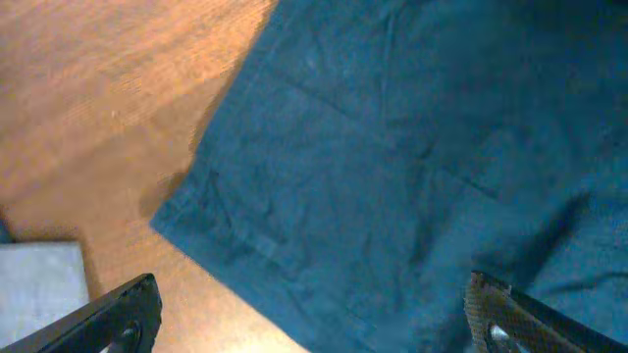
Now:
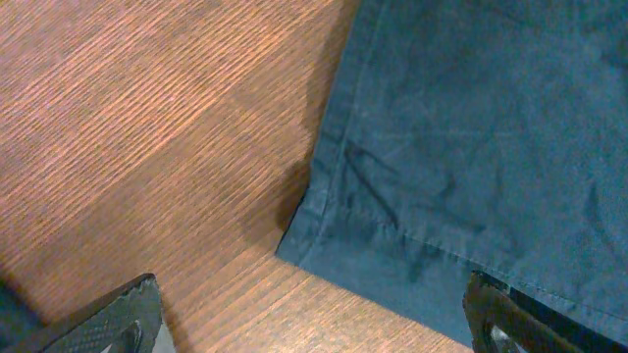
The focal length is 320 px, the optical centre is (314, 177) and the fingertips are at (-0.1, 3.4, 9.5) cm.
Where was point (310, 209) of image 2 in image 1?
[172, 202]
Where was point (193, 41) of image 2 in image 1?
[132, 79]
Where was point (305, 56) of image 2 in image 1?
[200, 103]
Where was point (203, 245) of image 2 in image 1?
[114, 210]
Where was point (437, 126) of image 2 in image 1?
[270, 167]
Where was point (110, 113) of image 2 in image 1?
[73, 113]
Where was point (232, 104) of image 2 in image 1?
[148, 124]
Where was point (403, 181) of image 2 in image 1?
[240, 199]
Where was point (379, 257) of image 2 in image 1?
[211, 242]
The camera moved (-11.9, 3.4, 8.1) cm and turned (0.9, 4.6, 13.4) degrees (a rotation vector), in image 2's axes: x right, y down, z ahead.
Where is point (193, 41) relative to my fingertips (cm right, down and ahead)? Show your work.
Same point in image 1: (132, 79)
Lens distortion: small
Corrected for the turn = (132, 79) rotated by (-0.9, -4.6, -13.4) degrees = (79, 129)
Shift in x = 79 − 193 = -114 px
Pixels from centre = 79 − 314 = -235 px
Depth = (focal length × move right − pixels from centre × move ahead) ÷ shift = (320 × (-11.9) − (-235) × 8.1) ÷ (-114) = (-3808 − (-1903.5)) ÷ (-114) = -1904.5 ÷ (-114) = 16.7 cm
Right of the camera = (x − centre x) × depth ÷ focal length = (193 − 314) × 16.7 ÷ 320 = -6.3 cm
Down from the camera = (y − centre y) × depth ÷ focal length = (41 − 177) × 16.7 ÷ 320 = -7.1 cm
Offset = (right, down, depth) − fingertips = (-6.3, -7.1, 16.7) − (-0.1, 3.4, 9.5) = (-6.2, -10.5, 7.2) cm
Is that point where the fingertips would close? no
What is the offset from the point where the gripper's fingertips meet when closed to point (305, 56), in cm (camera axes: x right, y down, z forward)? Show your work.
Same point in image 1: (200, 103)
Lens distortion: small
Corrected for the turn = (200, 103) rotated by (-0.9, -4.6, -13.4) degrees = (157, 138)
Shift in x = 157 − 305 = -148 px
Pixels from centre = 157 − 314 = -157 px
Depth = (focal length × move right − pixels from centre × move ahead) ÷ shift = (320 × (-11.9) − (-157) × 8.1) ÷ (-148) = (-3808 − (-1271.7)) ÷ (-148) = -2536.3 ÷ (-148) = 17.1 cm
Right of the camera = (x − centre x) × depth ÷ focal length = (305 − 314) × 17.1 ÷ 320 = -0.5 cm
Down from the camera = (y − centre y) × depth ÷ focal length = (56 − 177) × 17.1 ÷ 320 = -6.5 cm
Offset = (right, down, depth) − fingertips = (-0.5, -6.5, 17.1) − (-0.1, 3.4, 9.5) = (-0.4, -9.9, 7.6) cm
Is that point where the fingertips would close? no
